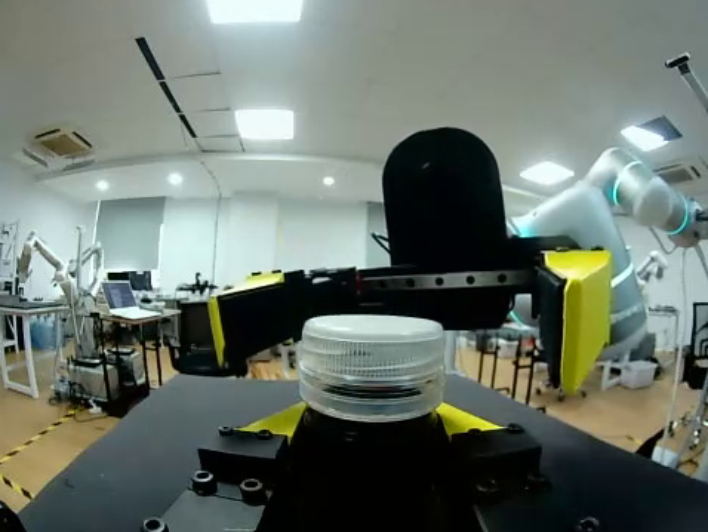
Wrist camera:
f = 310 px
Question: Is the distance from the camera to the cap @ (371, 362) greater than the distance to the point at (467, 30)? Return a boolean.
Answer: false

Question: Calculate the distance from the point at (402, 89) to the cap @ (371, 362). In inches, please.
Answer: 102.4 in

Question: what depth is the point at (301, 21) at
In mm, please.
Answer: 1440 mm

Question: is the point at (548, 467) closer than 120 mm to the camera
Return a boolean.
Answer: false

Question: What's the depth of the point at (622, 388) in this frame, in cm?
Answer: 244.6 cm

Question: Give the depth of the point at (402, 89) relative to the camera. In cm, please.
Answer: 221.1 cm

